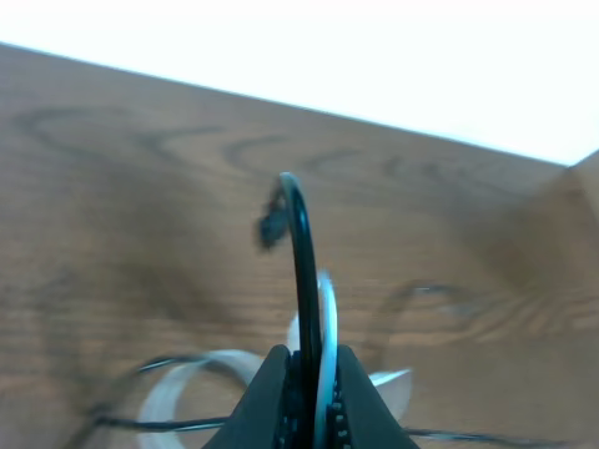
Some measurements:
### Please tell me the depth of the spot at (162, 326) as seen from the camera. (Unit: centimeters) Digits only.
36.1

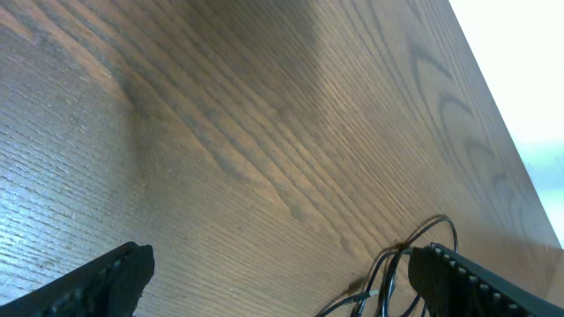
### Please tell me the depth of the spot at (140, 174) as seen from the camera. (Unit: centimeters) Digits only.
20.1

